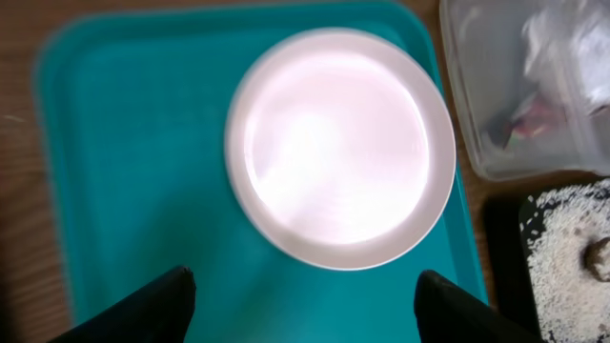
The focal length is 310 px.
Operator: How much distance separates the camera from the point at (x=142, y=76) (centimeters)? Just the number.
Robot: 23.1
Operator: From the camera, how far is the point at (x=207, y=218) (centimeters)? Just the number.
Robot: 23.3
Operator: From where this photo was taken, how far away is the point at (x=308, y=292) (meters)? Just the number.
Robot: 0.245
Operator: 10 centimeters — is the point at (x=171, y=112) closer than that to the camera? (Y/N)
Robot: N
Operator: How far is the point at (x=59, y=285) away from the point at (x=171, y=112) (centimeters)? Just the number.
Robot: 14.1
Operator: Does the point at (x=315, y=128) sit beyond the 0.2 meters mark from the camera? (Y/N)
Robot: Y
